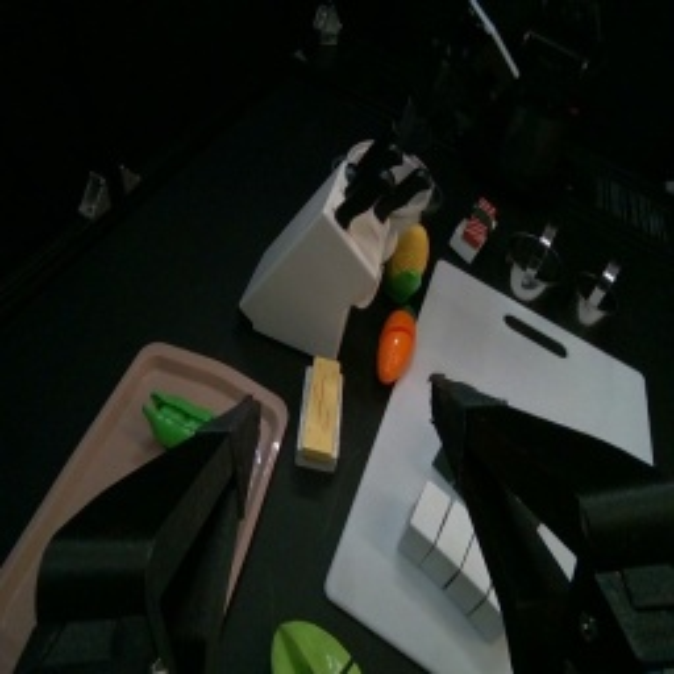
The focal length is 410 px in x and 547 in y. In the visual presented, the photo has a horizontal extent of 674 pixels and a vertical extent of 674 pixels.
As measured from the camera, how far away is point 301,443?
374mm

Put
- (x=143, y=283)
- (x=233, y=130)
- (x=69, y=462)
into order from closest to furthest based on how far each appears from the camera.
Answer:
(x=69, y=462) → (x=143, y=283) → (x=233, y=130)

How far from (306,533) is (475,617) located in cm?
14.6

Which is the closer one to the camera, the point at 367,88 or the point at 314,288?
the point at 314,288

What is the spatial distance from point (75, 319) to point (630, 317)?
0.721m

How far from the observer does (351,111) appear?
29.17 inches

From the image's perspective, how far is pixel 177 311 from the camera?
462 mm

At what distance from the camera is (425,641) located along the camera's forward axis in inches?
12.94

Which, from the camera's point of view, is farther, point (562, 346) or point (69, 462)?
point (562, 346)

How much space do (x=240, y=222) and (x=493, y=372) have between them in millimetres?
353

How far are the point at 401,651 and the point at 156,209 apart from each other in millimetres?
476

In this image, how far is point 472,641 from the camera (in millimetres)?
333

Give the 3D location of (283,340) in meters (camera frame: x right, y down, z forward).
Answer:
(-0.061, 0.001, 0.456)

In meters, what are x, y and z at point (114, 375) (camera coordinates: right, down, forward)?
(-0.224, 0.026, 0.410)

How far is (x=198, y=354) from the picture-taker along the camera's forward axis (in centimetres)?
43.6

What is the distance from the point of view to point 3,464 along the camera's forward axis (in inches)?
13.85

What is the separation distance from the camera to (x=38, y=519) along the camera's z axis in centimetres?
32.1

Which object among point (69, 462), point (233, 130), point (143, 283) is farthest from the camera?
point (233, 130)

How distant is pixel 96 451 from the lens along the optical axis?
14.23 inches

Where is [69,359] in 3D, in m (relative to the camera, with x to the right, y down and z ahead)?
(-0.269, 0.015, 0.410)

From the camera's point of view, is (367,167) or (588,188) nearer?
(367,167)

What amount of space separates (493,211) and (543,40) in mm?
175

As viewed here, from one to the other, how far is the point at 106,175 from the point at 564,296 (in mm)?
622
